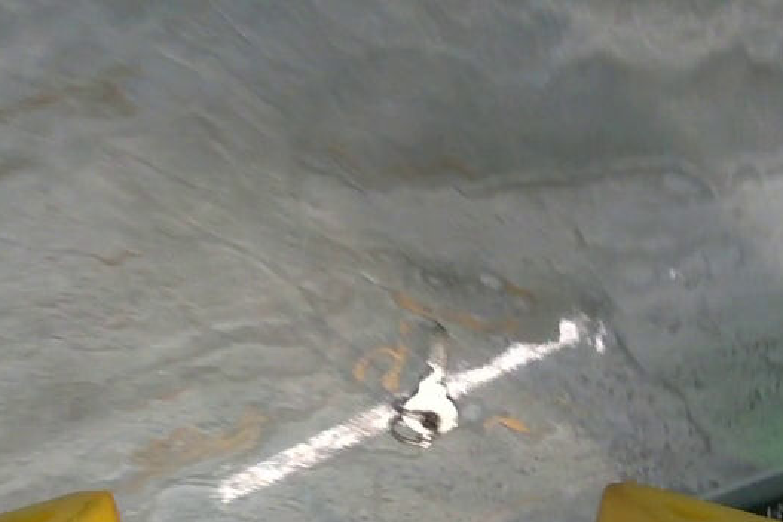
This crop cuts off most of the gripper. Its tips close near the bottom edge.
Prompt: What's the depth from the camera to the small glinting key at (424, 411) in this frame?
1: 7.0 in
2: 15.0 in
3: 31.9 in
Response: 1

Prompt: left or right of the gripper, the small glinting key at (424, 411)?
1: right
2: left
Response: 1

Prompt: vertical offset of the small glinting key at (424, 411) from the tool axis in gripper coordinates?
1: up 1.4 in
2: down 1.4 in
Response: 2

